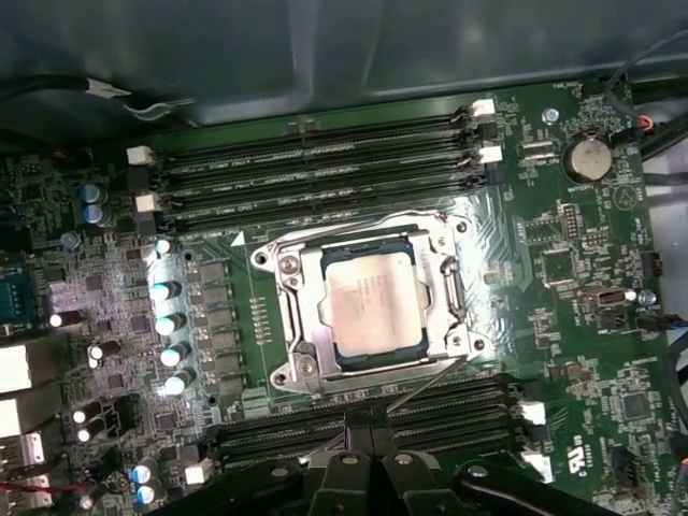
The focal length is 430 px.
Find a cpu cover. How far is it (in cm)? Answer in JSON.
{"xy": [303, 312], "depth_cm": 19.1}
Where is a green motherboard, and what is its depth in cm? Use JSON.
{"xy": [581, 324], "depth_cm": 20.6}
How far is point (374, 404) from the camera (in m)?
0.20
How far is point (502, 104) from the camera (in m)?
0.20
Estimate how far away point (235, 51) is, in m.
0.14
